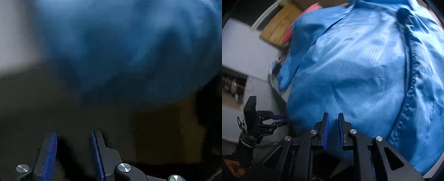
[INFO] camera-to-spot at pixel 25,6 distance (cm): 12.2
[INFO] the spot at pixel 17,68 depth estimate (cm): 11.3
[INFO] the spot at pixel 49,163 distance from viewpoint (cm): 7.6
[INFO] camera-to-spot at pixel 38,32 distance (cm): 12.3
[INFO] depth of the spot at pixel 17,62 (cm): 11.3
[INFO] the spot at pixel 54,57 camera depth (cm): 12.4
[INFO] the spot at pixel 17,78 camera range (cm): 11.4
